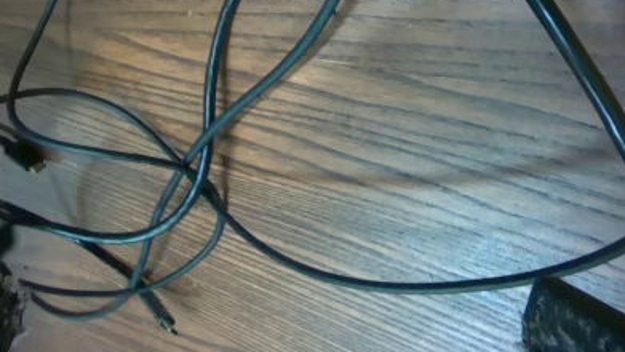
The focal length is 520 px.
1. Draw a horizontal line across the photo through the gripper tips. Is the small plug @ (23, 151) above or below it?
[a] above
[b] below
a
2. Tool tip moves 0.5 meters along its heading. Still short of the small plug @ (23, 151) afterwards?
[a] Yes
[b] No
b
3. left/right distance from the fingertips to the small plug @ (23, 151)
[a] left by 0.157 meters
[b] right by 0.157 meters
a
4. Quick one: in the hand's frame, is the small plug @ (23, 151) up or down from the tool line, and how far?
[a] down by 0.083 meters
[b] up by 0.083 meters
a
